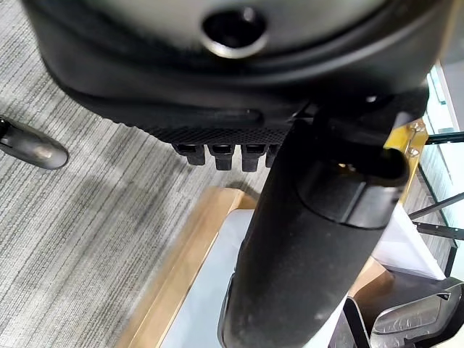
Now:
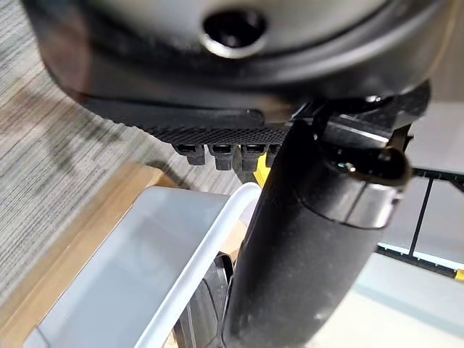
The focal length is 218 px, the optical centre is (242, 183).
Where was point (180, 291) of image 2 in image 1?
out of view
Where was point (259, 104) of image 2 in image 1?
on the gripper
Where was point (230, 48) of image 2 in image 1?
moved
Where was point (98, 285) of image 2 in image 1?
[196, 329]
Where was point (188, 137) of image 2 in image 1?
on the gripper
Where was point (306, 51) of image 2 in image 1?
on the gripper
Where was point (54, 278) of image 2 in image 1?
[156, 317]
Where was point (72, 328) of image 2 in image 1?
out of view
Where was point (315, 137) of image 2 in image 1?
on the gripper
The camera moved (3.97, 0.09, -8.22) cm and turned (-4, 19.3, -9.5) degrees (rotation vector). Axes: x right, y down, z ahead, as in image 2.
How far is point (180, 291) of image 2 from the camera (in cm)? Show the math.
Same point in image 1: out of view, so can't triangulate
Depth ≈ 29.2 cm
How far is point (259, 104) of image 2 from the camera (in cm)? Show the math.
Same point in image 1: it moves with the camera, so can't triangulate
Depth ≈ 5.5 cm
